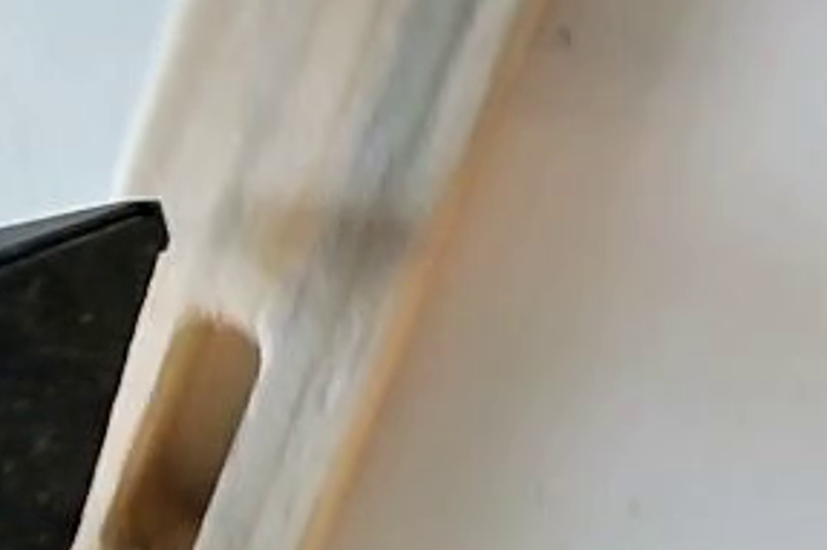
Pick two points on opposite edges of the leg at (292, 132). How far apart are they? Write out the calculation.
True size ≈ 3.7 cm
Edges: (154, 87), (452, 186)
Apparent size = √((452 − 154)² + (186 − 87)²) = 314 px
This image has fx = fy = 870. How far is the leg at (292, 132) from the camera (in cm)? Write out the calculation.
Distance from the camera = focal length × true size ÷ apparent size = 870 × 3.7 ÷ 314 = 10.3 cm
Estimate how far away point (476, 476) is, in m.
0.119
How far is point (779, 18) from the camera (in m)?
0.111
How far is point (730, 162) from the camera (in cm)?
11.2
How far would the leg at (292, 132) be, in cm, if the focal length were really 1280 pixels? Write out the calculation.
Distance from the camera = focal length × true size ÷ apparent size = 1280 × 3.7 ÷ 314 = 15.1 cm
